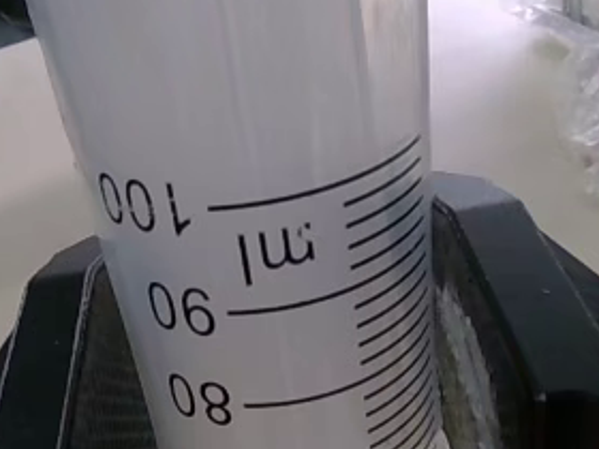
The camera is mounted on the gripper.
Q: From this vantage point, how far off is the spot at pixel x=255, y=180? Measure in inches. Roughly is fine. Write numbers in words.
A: three inches
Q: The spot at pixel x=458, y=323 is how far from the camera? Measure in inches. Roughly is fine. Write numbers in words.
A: three inches
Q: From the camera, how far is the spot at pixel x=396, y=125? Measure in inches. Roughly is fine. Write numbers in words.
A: three inches
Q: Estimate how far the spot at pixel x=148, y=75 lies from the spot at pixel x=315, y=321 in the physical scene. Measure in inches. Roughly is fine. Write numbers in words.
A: one inch
